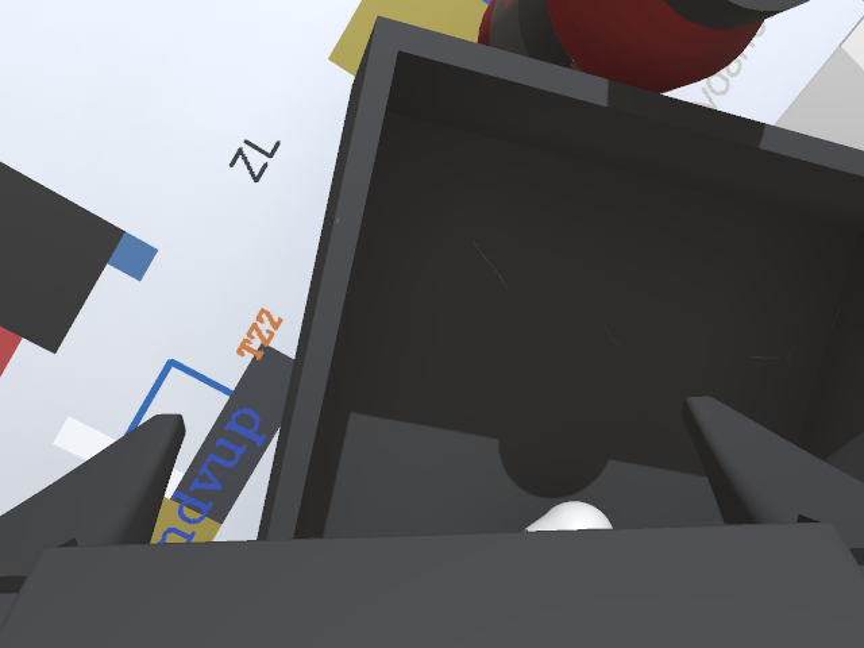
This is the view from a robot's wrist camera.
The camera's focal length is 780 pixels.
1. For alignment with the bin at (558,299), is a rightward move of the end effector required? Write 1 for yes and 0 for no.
1
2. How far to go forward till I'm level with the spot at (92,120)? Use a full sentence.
The axial distance from the jaws to the spot at (92,120) is 0.10m.
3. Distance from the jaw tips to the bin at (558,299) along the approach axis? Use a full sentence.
Moving straight along its axis, the tool tip reaches the level of the bin at (558,299) after 0.09m.
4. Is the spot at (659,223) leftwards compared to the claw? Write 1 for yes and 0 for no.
0
